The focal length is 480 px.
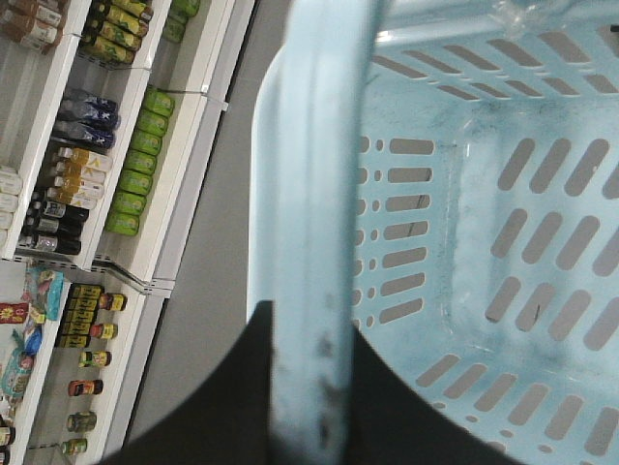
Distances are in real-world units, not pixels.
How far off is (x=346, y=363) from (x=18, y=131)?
2.269m

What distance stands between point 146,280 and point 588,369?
2.064 meters

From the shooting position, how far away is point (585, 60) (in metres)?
0.190

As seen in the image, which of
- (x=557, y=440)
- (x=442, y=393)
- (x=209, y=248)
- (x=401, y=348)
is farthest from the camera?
(x=209, y=248)

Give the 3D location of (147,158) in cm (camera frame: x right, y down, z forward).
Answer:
(-70.6, -24.9, 221.8)

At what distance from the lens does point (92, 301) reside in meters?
2.262

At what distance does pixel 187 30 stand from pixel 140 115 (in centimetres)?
50.6

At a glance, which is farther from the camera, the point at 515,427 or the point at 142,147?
the point at 142,147

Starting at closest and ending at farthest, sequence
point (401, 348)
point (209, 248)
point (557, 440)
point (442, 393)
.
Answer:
point (557, 440) < point (442, 393) < point (401, 348) < point (209, 248)

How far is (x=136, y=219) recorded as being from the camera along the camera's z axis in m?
2.242

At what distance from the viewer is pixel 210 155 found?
88.49 inches

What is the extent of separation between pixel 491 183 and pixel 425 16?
156 millimetres

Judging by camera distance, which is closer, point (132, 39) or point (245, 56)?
point (132, 39)

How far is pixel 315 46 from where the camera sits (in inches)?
3.33

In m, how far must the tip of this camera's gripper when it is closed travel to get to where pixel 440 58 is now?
0.139

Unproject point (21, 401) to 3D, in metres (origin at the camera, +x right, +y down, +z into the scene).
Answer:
(-1.156, 0.784, 2.000)

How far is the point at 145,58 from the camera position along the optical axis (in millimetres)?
2025

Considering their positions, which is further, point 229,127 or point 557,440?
point 229,127

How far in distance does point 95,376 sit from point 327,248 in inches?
97.23

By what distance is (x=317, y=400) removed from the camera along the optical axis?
0.279 feet

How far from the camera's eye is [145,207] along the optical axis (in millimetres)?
2251

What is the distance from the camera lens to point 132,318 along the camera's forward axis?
2140 millimetres

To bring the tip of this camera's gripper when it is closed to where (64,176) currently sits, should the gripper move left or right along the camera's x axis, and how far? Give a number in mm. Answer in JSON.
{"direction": "left", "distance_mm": 942}

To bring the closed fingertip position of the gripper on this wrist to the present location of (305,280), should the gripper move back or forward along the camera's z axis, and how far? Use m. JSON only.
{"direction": "back", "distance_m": 0.036}

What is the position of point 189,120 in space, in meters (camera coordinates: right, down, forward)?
(-0.502, -0.414, 2.165)

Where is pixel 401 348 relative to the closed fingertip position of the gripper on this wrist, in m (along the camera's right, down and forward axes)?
(0.063, 0.055, 0.180)

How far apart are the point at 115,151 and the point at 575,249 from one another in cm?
200.2
